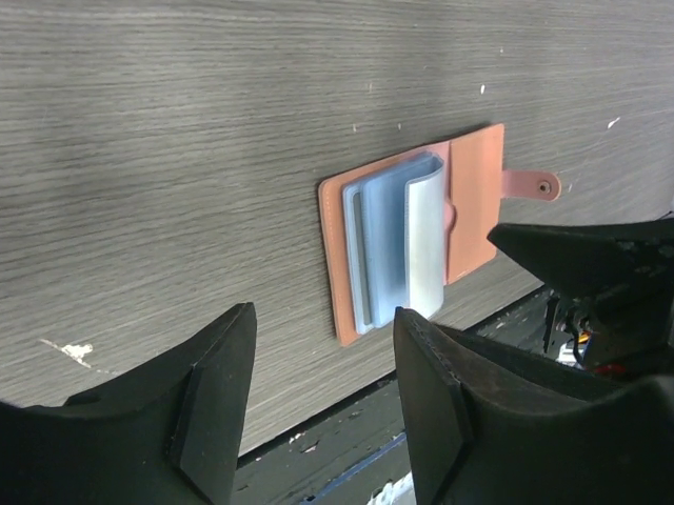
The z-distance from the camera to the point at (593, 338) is 0.25 m.
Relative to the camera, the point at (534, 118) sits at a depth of 0.35 m.
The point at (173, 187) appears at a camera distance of 0.19 m.
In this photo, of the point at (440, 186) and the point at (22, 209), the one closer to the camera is the point at (22, 209).
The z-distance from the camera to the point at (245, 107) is 0.20 m.
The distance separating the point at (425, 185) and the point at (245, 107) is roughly 0.11 m.
